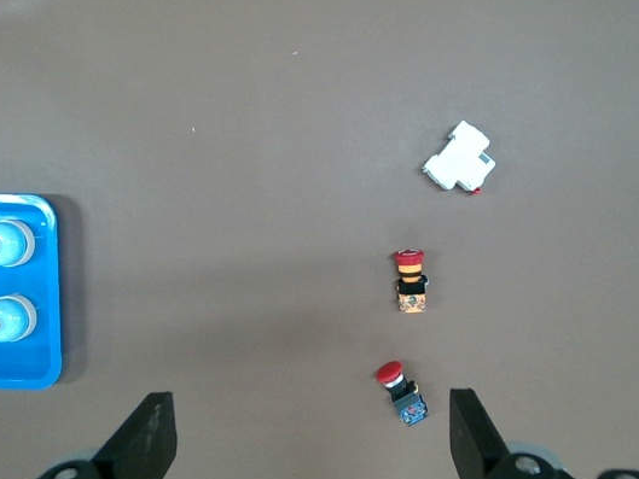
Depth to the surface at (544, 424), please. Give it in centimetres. 62.1 cm
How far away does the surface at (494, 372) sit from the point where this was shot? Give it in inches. 24.4 in
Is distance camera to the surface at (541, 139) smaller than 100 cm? yes
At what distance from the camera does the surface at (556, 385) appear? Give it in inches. 24.2 in
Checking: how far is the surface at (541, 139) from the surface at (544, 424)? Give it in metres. 0.382 m
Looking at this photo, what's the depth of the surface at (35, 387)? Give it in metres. 0.655 m
